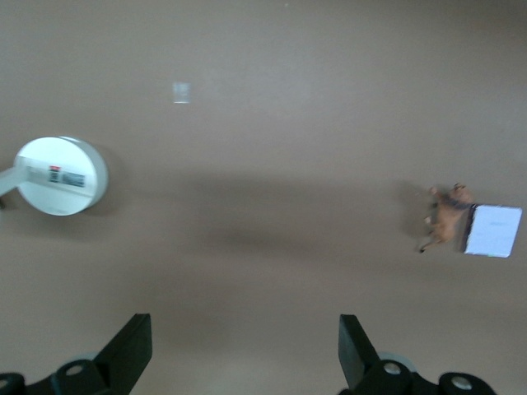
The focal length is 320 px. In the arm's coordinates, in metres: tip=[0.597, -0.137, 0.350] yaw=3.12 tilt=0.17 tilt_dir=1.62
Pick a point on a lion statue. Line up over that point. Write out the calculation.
Lion statue: pixel (450, 227)
Going straight down, the gripper lands at: (256, 182)
Gap right in the picture: about 0.298 m
Gap up in the picture: about -0.068 m
Picture right, in the arm's axes = (cos(yaw), sin(yaw)) = (cos(3.12), sin(3.12)) = (-1.000, 0.022)
Picture up, in the arm's axes = (-sin(yaw), cos(yaw)) = (-0.022, -1.000)
Move = gap right * picture right + gap up * picture up = 0.298 * (-1.000, 0.022) + (-0.068) * (-0.022, -1.000) = (-0.297, 0.075) m
Target = tip + move = (0.597, -0.137) + (-0.297, 0.075) = (0.300, -0.062) m
Distance to move = sqrt((-0.297)^2 + 0.075^2) = 0.306 m
Lined up before the move (within 0.02 m)? 0.306 >= 0.02, so no
